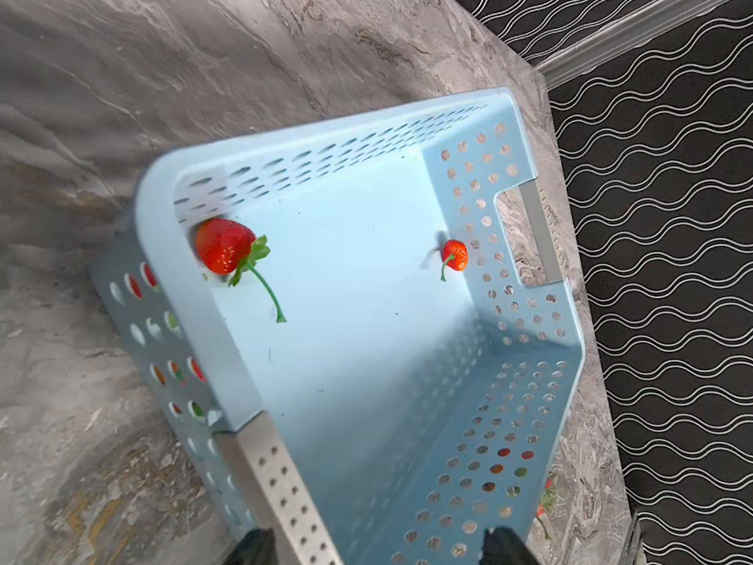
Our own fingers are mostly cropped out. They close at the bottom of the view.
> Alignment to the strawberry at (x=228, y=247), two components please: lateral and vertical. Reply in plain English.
To aim the arm at the strawberry at (x=228, y=247), jog it 71 millimetres to the left and 29 millimetres up.
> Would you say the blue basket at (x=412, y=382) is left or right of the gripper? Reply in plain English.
To line up with the blue basket at (x=412, y=382), the gripper must shift right.
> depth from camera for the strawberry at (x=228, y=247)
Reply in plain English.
Measured from the camera, the strawberry at (x=228, y=247) is 190 millimetres away.
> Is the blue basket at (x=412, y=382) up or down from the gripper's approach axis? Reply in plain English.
To aim directly at the blue basket at (x=412, y=382), the end effector must shift, in its own frame, down.
